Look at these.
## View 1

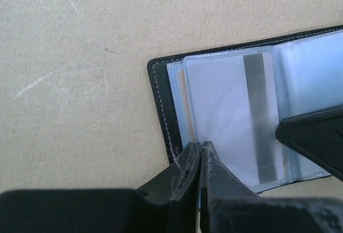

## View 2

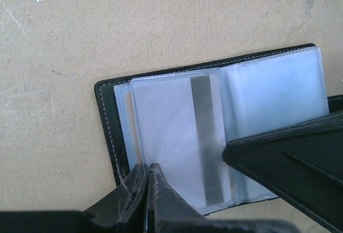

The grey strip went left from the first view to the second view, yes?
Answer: yes
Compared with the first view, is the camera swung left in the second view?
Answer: no
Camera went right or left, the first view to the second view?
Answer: right
